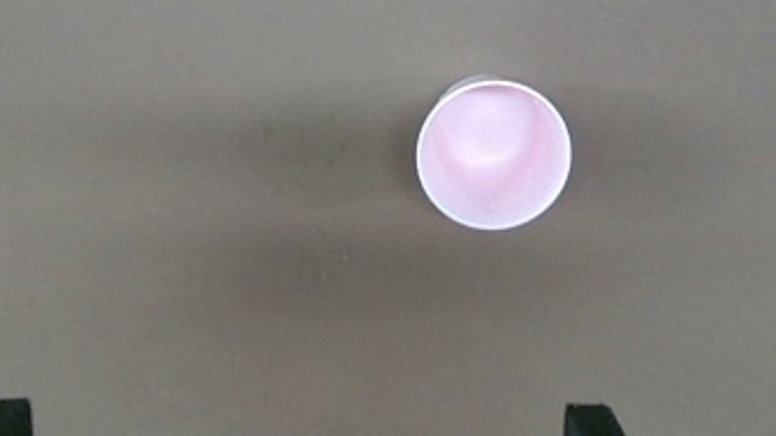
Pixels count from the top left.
Operator: Left or right: which way must the jaws travel to line up with the pink cup?
Robot: right
Operator: What's the distance to the pink cup from the camera position (m)?
Robot: about 0.512 m
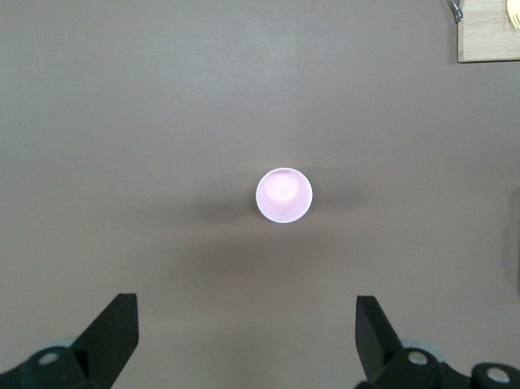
Operator: Left or right: which way must the jaws travel to line up with the pink cup?
Robot: right
Operator: What's the distance to the pink cup from the camera position (m)?
Robot: about 0.566 m
